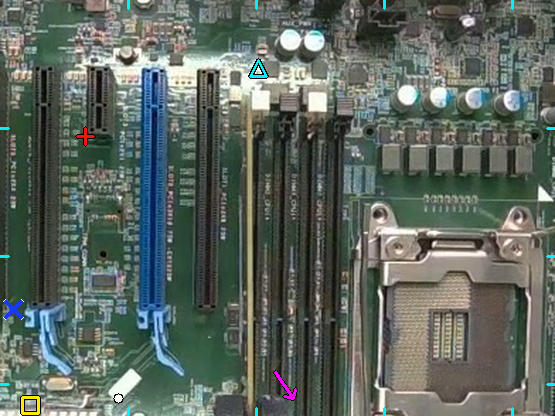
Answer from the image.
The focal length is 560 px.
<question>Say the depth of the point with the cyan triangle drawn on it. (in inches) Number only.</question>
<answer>8.7</answer>
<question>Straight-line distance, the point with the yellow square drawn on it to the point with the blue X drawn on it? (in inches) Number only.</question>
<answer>1.5</answer>
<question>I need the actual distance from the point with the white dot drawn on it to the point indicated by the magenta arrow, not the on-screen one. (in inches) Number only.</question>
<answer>2.7</answer>
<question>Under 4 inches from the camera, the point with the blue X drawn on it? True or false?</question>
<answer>false</answer>
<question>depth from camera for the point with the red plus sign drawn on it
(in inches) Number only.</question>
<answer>8.3</answer>
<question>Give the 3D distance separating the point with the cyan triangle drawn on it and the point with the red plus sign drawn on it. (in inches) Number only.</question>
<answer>2.8</answer>
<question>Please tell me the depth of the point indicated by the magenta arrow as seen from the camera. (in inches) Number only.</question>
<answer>8.5</answer>
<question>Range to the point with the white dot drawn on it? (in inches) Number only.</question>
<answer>8.3</answer>
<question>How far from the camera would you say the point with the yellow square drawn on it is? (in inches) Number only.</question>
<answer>8.1</answer>
